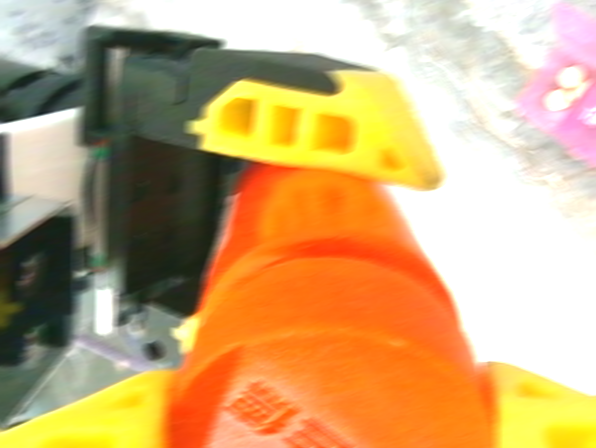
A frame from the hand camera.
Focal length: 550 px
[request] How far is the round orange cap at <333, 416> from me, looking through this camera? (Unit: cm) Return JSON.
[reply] {"result_cm": 7.7}
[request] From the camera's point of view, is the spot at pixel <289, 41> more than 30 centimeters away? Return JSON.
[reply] {"result": true}
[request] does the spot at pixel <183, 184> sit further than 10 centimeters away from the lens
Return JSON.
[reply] {"result": true}
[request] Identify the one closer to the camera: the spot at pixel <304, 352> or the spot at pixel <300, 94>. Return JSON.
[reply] {"result": "spot at pixel <304, 352>"}
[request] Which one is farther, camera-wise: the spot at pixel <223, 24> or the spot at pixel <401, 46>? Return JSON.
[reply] {"result": "spot at pixel <223, 24>"}
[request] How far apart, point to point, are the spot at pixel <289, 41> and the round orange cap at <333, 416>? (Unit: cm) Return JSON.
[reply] {"result_cm": 39.8}
